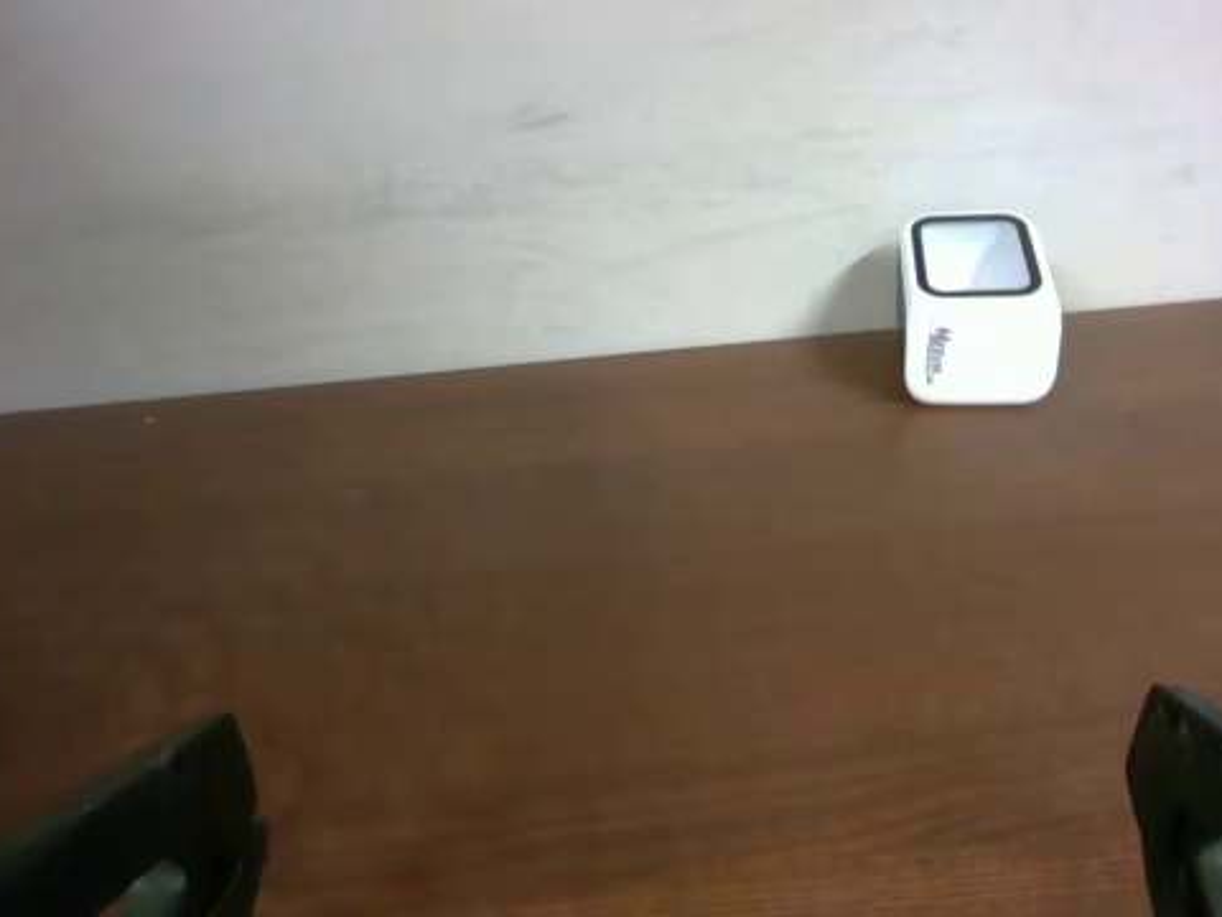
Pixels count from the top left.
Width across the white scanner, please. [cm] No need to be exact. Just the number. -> 9
